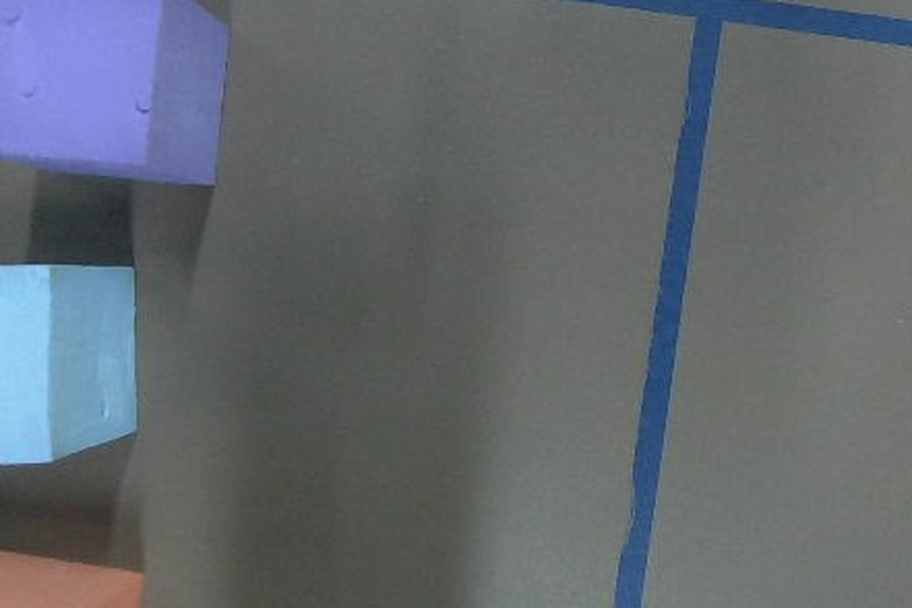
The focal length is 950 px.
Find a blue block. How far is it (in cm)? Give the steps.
Location: (15, 362)
Opposite edges: (16, 265), (20, 464)
Apparent span = √((20 - 16)² + (464 - 265)²) = 199 px
Actual span ≈ 6.2 cm
Distance = focal length · actual span / apparent span = 950 · 6.2 / 199 = 29.6 cm
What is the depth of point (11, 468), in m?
0.36
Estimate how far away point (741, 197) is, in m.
0.36
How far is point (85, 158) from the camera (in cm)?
30.1
